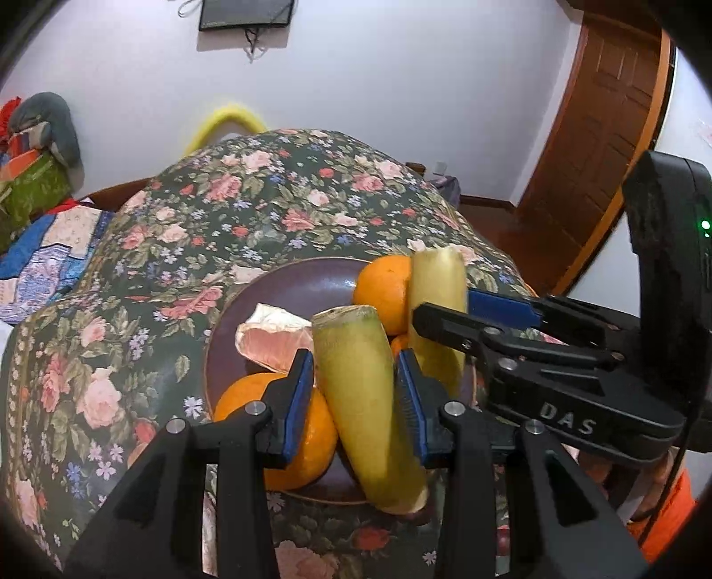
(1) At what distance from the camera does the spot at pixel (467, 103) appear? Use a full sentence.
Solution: The distance from the camera to the spot at pixel (467, 103) comes out to 1.274 meters.
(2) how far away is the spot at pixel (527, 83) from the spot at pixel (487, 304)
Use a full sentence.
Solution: Taking depth into account, the spot at pixel (487, 304) and the spot at pixel (527, 83) are 2.039 meters apart.
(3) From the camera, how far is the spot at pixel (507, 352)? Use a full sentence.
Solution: The camera is separated from the spot at pixel (507, 352) by 0.088 meters.
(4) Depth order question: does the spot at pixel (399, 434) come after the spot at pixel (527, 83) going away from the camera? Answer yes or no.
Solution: No
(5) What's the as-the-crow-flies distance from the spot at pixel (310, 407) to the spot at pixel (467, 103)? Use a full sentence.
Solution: The Euclidean distance from the spot at pixel (310, 407) to the spot at pixel (467, 103) measures 1.767 meters.
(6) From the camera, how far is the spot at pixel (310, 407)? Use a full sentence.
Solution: The range from the camera to the spot at pixel (310, 407) is 0.121 meters.
